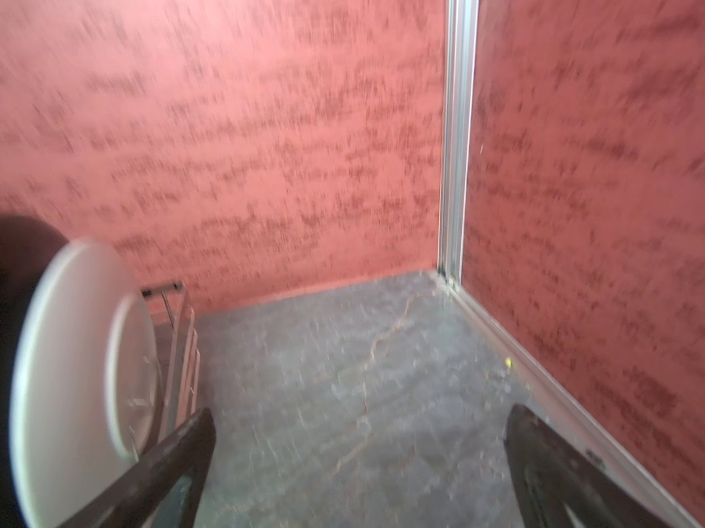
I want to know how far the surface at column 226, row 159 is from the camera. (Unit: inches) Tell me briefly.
The surface at column 226, row 159 lies at roughly 17 in from the camera.
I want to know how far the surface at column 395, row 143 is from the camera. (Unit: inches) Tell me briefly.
The surface at column 395, row 143 lies at roughly 19 in from the camera.
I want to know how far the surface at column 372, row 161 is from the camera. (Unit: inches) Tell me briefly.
The surface at column 372, row 161 lies at roughly 19 in from the camera.
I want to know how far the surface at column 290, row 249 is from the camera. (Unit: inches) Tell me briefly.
The surface at column 290, row 249 lies at roughly 20 in from the camera.
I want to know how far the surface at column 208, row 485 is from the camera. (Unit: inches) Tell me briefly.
The surface at column 208, row 485 lies at roughly 11 in from the camera.
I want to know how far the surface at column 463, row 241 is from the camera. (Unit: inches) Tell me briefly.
The surface at column 463, row 241 lies at roughly 21 in from the camera.
